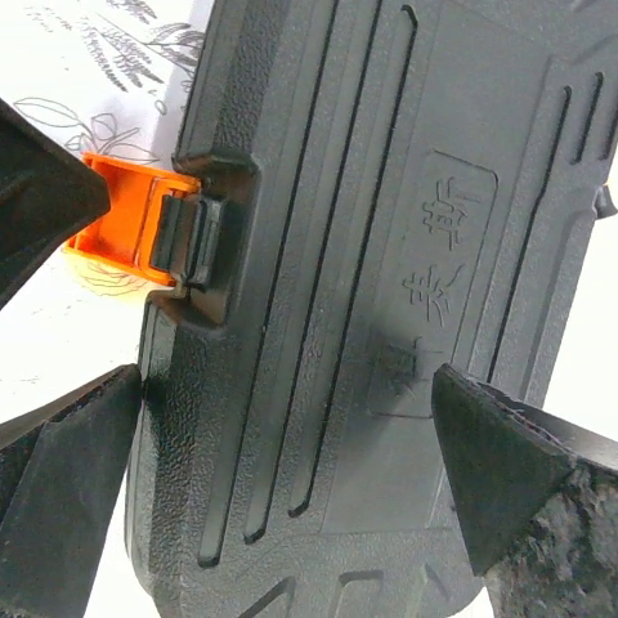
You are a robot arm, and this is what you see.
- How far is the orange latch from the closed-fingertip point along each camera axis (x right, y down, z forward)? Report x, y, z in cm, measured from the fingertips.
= (-5.3, -4.2, 1.0)
